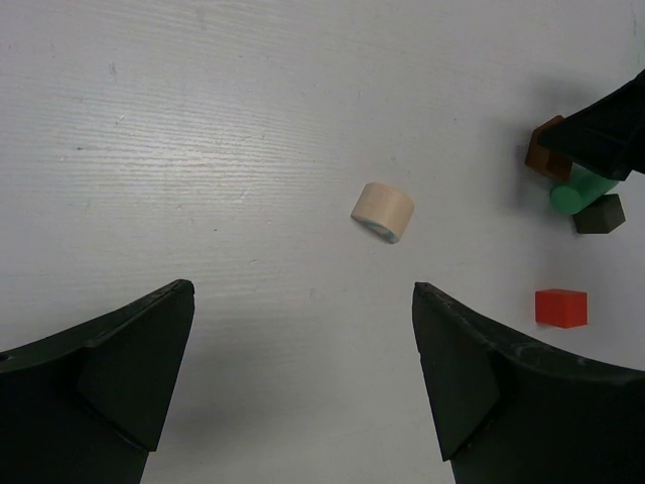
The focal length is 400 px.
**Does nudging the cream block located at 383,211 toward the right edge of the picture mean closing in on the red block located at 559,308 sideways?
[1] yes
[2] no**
1

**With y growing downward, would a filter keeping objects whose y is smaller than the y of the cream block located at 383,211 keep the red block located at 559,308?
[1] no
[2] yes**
1

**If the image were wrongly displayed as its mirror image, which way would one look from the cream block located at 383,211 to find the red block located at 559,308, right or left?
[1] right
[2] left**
2

